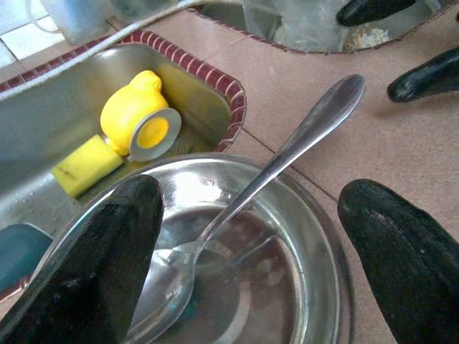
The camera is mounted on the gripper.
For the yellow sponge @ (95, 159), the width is 8.6cm.
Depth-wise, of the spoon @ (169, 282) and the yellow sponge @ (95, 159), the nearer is the spoon.
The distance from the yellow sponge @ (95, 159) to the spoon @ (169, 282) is 33.5cm.
